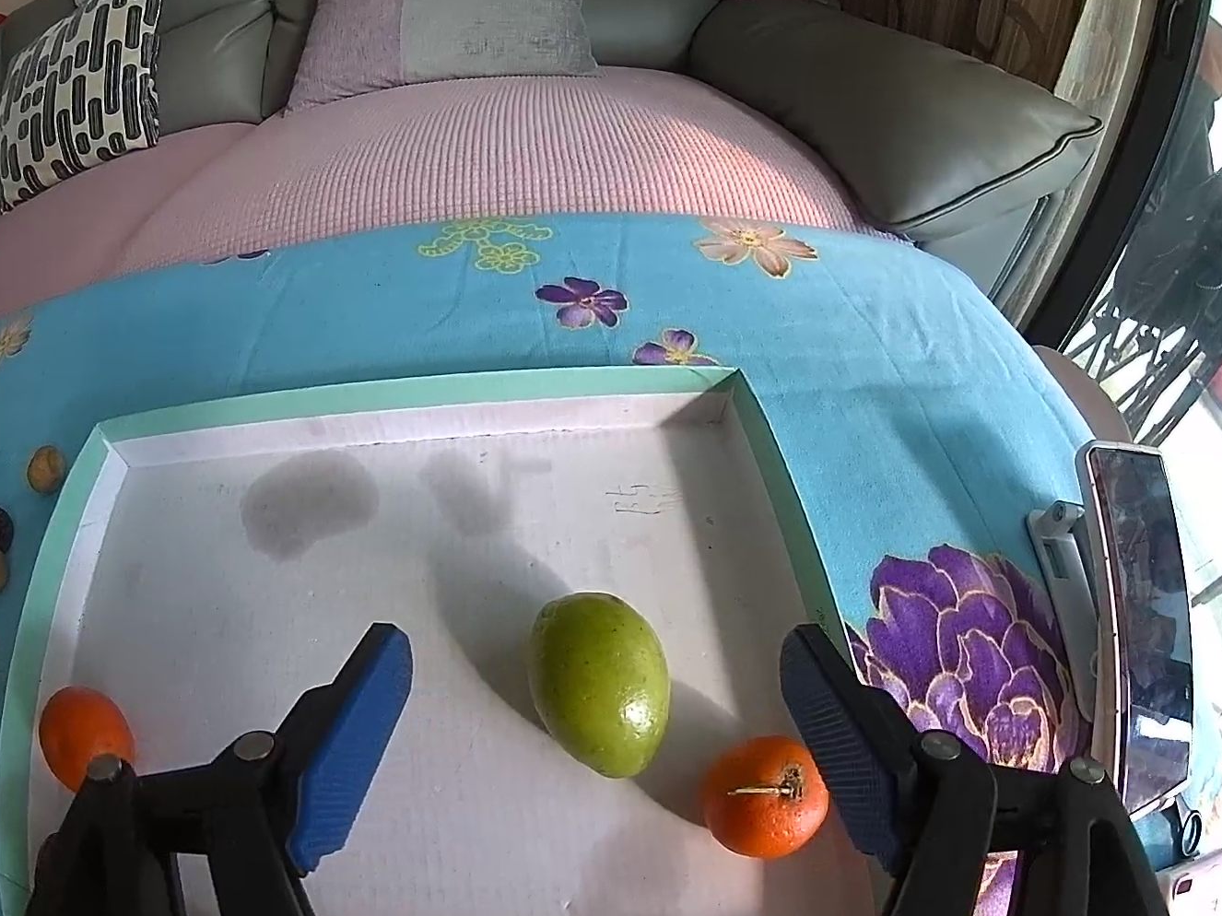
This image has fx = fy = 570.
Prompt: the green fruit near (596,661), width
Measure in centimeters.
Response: The green fruit near (596,661): about 3.7 cm.

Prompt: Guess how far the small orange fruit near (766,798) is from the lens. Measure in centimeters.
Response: The depth is 12.1 cm.

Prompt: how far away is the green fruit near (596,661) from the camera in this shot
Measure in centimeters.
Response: Approximately 13.8 cm.

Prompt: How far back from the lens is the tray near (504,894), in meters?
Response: 0.127 m or so.

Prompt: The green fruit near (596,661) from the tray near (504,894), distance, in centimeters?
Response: Roughly 7.6 cm in a straight line.

